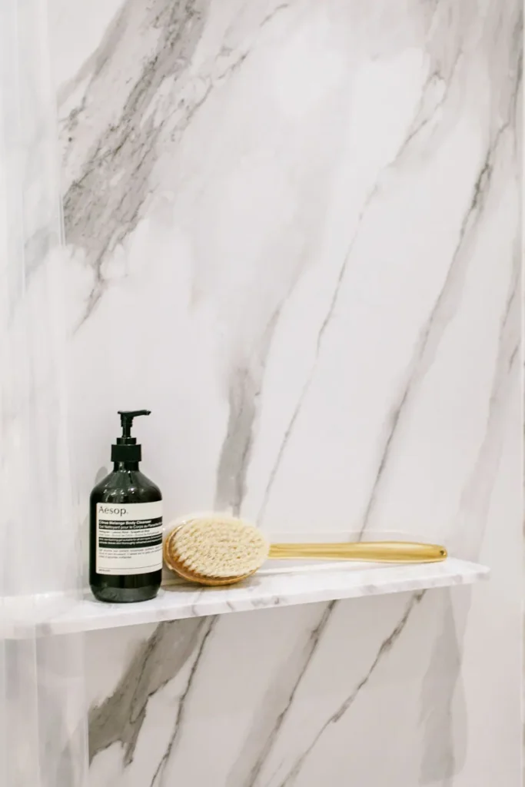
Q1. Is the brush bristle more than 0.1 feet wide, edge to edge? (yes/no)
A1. Yes.

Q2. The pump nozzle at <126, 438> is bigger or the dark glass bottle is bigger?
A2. The dark glass bottle is physically larger.

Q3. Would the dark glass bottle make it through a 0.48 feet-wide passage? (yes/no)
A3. Yes.

